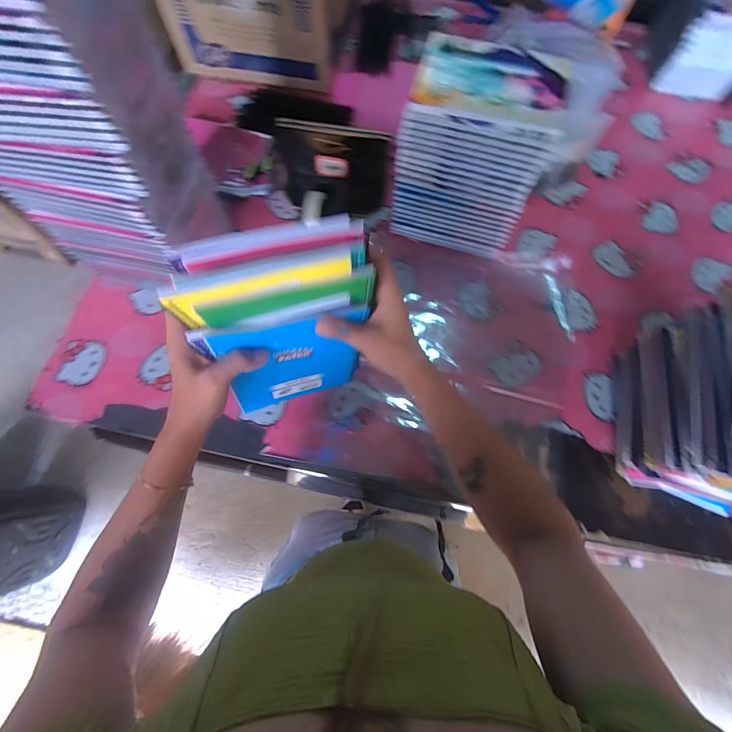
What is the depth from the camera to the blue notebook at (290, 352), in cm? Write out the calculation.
Edge pixels: (188, 341), (370, 312)
True size parallel to the image plane ≈ 20.7 cm
Size in pixels = sqrt((370 - 188)^2 + (341 - 312)^2) = 184 px
Focal length ≈ 370 px
Depth = focal length * true size / size in pixels = 370 * 20.7 / 184 = 41.6 cm
